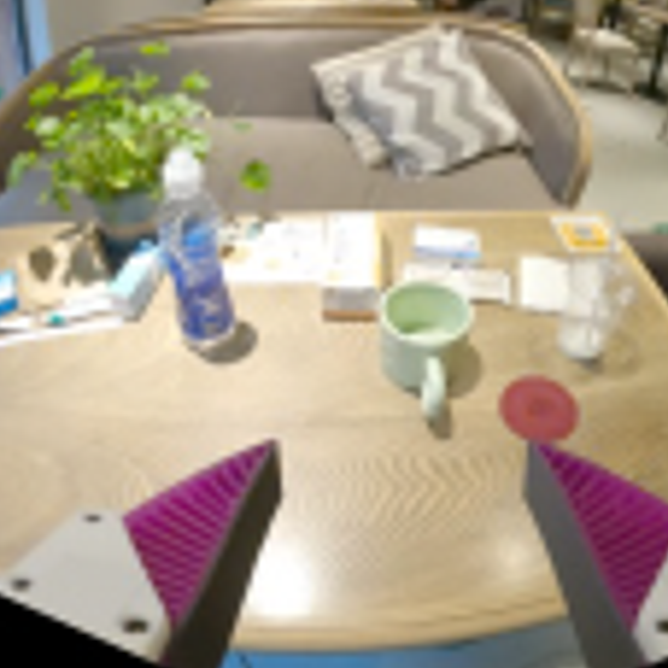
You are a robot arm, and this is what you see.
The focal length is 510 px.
I need the actual distance from the grey sofa at column 307, row 84 to the light wooden table at column 336, row 483, not the on-screen one. In millimetres, please. 1398 millimeters.
between the blue bottle at column 202, row 284 and the grey sofa at column 307, row 84 which is further from camera The grey sofa.
At what distance from the camera does the surface at column 178, row 413 appear, in millimetres? 548 millimeters.
Nearer to camera: the surface at column 641, row 137, or the potted plant at column 114, row 143? The potted plant at column 114, row 143.
Verify: the light wooden table at column 336, row 483 has smaller depth from the camera than the surface at column 260, row 295. Yes.
Looking at this photo, is the surface at column 290, row 436 or the surface at column 512, row 629 farther from where the picture was taken? The surface at column 290, row 436.
Answer this for the image: the surface at column 38, row 307 closer to the camera than the surface at column 272, row 161? Yes.
If you stretched a string from the surface at column 641, row 137 straight to the blue bottle at column 202, row 284, how long would it be, in millimetres? 3310 millimeters.
